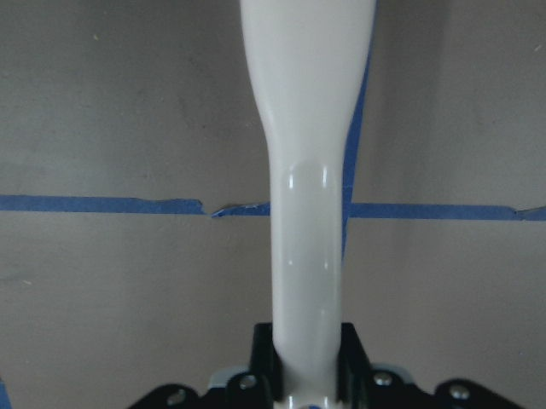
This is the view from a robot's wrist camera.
distance from the point at (23,61) to the point at (498,290)?
A. 19 cm
B. 32 cm
B

I'm wondering how far the point at (119,387) is from the point at (467,123).
A. 11 cm
B. 18 cm
C. 30 cm
D. 49 cm
C

Which has the larger depth value, the point at (351,366) or the point at (498,290)?
A. the point at (498,290)
B. the point at (351,366)
A

Please tell me the depth of the point at (188,294) as seen from the camera.
A. 26 cm
B. 15 cm
A

Measure how far the point at (188,294) and the point at (206,380) are from each other.
A. 5 cm
B. 8 cm
B

